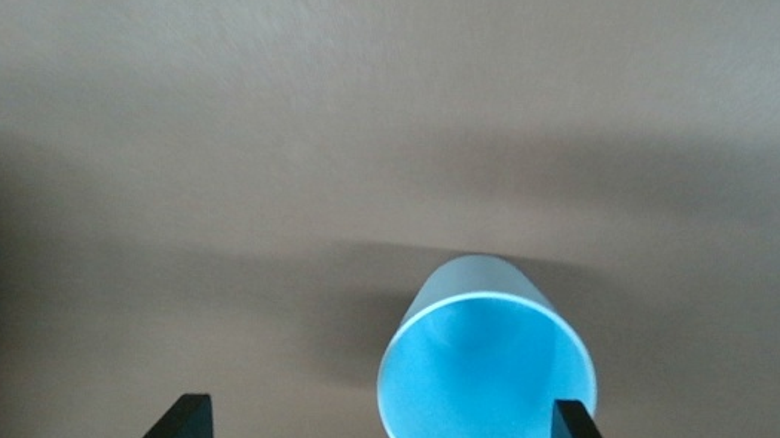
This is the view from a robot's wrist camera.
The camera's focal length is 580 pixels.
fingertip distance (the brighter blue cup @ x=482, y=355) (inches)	5.1
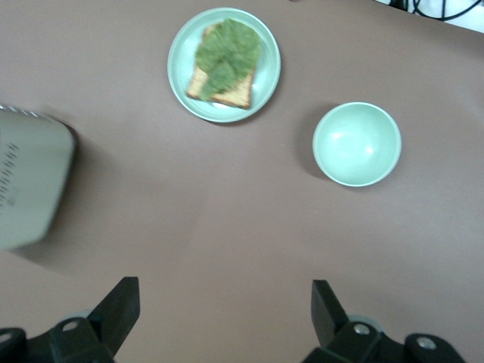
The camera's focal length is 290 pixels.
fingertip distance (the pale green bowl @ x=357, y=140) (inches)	16.8
